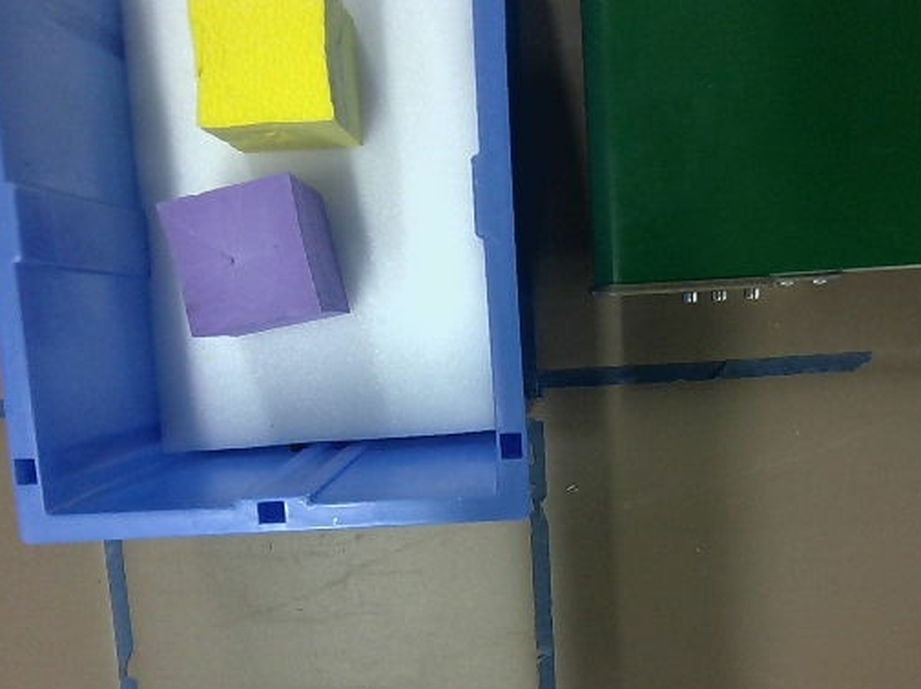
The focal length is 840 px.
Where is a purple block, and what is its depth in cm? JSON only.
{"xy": [248, 257], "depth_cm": 36.9}
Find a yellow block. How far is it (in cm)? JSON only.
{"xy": [270, 70], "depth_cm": 35.3}
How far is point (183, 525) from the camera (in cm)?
33.9
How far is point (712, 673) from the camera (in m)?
0.49
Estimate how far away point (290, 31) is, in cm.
35.0
